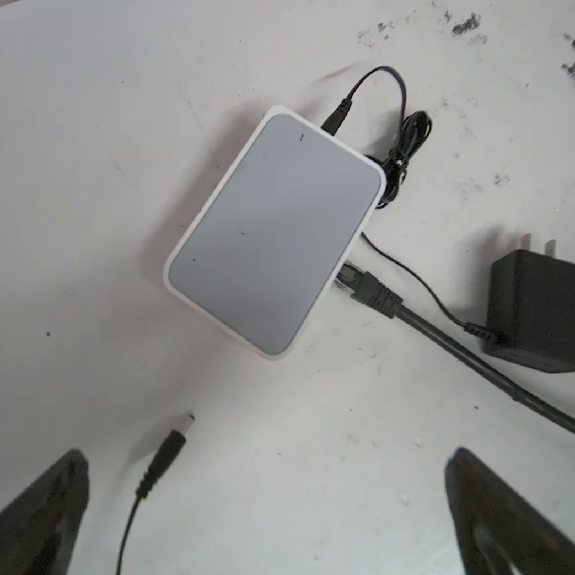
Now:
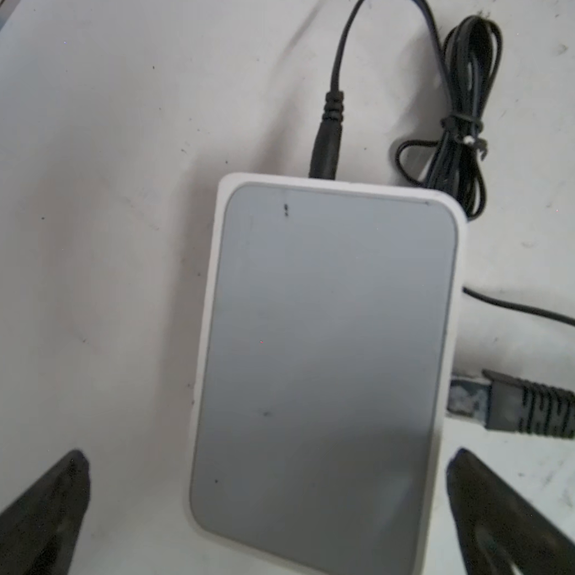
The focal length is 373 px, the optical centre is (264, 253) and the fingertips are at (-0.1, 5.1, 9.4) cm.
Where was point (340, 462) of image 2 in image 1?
[272, 278]
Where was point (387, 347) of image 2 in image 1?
[323, 228]
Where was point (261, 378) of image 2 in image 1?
[249, 215]
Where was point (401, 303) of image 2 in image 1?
[339, 209]
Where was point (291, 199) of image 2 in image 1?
[307, 133]
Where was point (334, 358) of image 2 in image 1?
[293, 222]
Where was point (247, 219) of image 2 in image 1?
[278, 131]
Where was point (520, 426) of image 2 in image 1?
[370, 300]
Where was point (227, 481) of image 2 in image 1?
[202, 262]
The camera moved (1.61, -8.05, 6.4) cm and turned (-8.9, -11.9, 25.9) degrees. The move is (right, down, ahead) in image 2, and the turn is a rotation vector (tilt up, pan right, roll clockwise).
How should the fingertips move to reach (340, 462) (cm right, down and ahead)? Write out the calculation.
In image 1: (272, 278)
Lens distortion: small
With the camera's turn undone = (272, 278) rotated by (8.9, 11.9, -25.9) degrees = (346, 198)
Shift in y = 198 - 462 = -264 px
Pixels from centre = 198 - 253 = -55 px
Depth = (focal length * move down - pixels from centre * move ahead) / shift = (373 * (-8.05) - (-55) * 6.4) / (-264) = (-3002.65 - (-352)) / (-264) = -2650.65 / (-264) = 10.0 cm
Right of the camera ≈ 2.0 cm
Down from the camera ≈ 5.2 cm
Offset = (right, down, depth) - fingertips = (2.0, 5.2, 10.0) - (-0.1, 5.1, 9.4) = (2.1, 0.1, 0.6) cm
Would closing now pinch that exact spot? maybe
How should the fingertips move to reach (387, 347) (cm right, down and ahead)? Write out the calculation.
In image 1: (323, 228)
Lens distortion: small
With the camera's turn undone = (323, 228) rotated by (8.9, 11.9, -25.9) degrees = (374, 124)
Shift in y = 124 - 347 = -223 px
Pixels from centre = 124 - 253 = -129 px
Depth = (focal length * move down - pixels from centre * move ahead) / shift = (373 * (-8.05) - (-129) * 6.4) / (-223) = (-3002.65 - (-825.6)) / (-223) = -2177.05 / (-223) = 9.8 cm
Right of the camera ≈ 3.2 cm
Down from the camera ≈ 2.3 cm
Offset = (right, down, depth) - fingertips = (3.2, 2.3, 9.8) - (-0.1, 5.1, 9.4) = (3.3, -2.8, 0.4) cm
Would closing now pinch that exact spot? no
